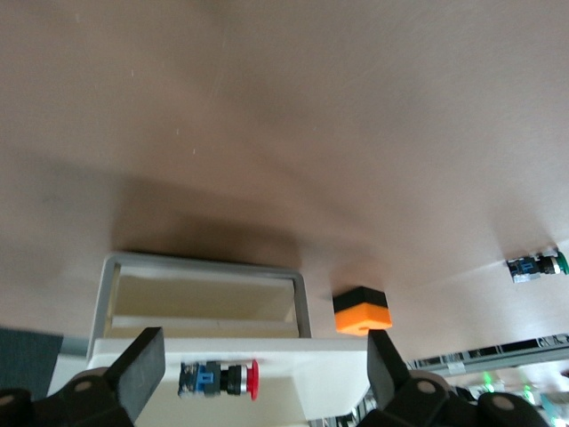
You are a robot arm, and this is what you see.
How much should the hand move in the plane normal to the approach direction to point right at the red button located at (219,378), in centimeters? left by 6.3 cm, down by 12.8 cm
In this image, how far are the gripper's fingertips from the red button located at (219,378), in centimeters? 24.1 cm
